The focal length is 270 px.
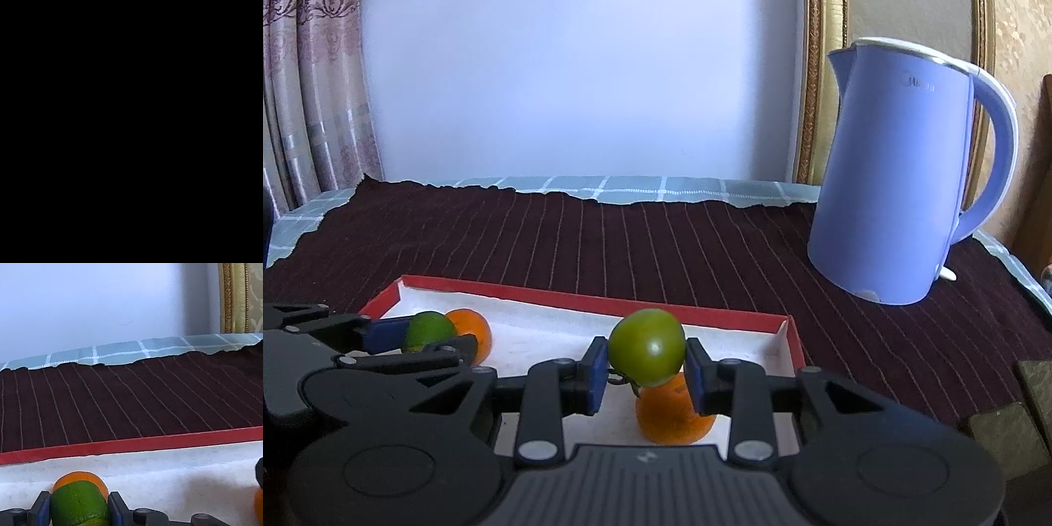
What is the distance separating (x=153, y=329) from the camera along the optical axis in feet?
2.52

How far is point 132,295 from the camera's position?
28.18 inches

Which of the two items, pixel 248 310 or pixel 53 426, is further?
pixel 248 310

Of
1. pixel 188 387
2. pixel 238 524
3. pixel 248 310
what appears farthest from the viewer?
pixel 248 310

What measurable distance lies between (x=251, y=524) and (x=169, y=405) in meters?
0.18

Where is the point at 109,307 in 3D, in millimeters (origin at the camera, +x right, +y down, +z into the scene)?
(-55, -246, 729)

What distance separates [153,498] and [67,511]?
0.321ft

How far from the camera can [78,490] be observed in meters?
0.13

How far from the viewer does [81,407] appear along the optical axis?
1.087 feet

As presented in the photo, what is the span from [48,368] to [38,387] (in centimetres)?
6.8

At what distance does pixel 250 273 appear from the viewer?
0.59 m

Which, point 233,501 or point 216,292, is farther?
point 216,292

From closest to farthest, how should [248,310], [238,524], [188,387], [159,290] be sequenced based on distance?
[238,524] < [188,387] < [248,310] < [159,290]

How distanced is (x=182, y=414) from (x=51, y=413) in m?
0.16

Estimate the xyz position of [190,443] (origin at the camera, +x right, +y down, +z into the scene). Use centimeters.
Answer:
(5.0, 4.0, 22.1)

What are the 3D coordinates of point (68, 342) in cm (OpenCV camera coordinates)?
(-18.0, -15.5, 77.3)

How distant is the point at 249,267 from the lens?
58.4 cm

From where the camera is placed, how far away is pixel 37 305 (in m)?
0.71

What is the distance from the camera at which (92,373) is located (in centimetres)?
41.3

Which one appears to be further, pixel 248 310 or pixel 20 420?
pixel 248 310

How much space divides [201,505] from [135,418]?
0.14m

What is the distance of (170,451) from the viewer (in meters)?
0.22

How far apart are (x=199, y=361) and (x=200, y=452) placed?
232 millimetres
